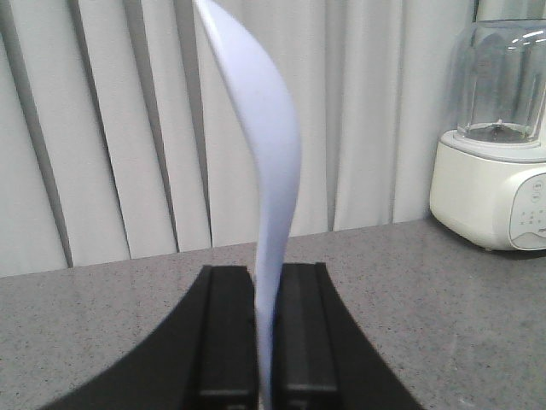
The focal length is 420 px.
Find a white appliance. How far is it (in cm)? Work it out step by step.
Position in the image: (488, 190)
Edge pixels: (487, 21), (487, 248)
Apparent span = 248 - 21 = 227 px
Real span: about 36.0 cm
Depth = focal length * real span / apparent span = 420 * 36.0 / 227 = 66.6 cm
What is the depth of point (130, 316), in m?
0.601
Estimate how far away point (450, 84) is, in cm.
74.1
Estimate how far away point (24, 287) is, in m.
0.680
